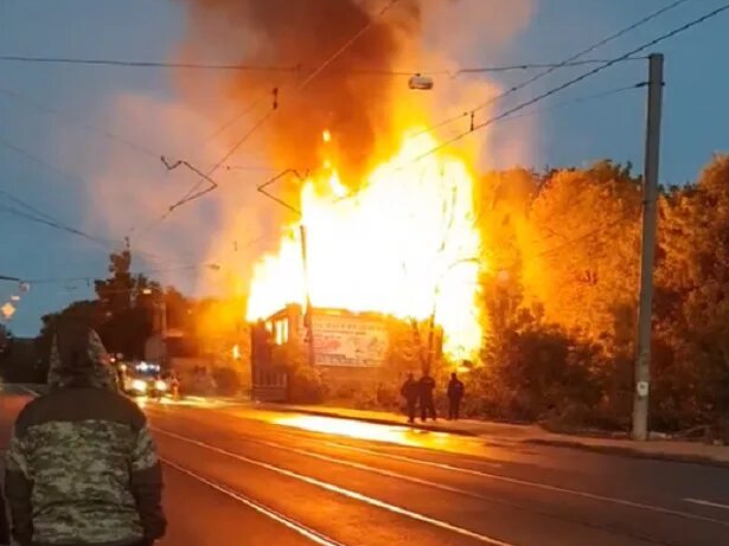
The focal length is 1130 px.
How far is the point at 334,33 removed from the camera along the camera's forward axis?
41394mm

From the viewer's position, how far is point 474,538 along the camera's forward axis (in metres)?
10.7

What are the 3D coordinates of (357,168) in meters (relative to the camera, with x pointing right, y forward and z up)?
(-0.31, 49.99, 4.61)

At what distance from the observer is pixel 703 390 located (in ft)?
92.3

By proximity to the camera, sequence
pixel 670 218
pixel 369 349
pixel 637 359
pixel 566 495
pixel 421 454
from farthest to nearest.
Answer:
pixel 369 349 > pixel 670 218 > pixel 637 359 > pixel 421 454 > pixel 566 495

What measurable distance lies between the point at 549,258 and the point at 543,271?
64 centimetres

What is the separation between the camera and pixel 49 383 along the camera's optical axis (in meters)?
4.60

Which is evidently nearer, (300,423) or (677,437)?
(677,437)

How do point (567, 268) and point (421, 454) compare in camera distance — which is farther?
point (567, 268)

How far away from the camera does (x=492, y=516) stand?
1228 centimetres

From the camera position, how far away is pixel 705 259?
3343 centimetres

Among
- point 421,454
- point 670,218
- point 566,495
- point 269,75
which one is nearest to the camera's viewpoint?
point 566,495

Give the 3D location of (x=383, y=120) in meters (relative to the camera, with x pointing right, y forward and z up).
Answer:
(0.79, 47.20, 6.39)

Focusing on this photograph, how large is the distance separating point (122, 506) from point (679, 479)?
1503 centimetres

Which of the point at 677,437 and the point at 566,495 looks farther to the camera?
the point at 677,437

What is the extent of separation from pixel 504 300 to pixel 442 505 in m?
34.1

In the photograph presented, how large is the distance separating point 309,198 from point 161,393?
902 inches

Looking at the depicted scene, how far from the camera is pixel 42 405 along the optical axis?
4472mm

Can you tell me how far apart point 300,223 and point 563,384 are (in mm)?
20660

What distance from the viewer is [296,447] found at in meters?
23.2

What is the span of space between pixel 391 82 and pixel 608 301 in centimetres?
1379

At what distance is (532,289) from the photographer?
1971 inches

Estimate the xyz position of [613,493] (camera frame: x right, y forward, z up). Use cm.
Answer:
(331, 1497, -293)
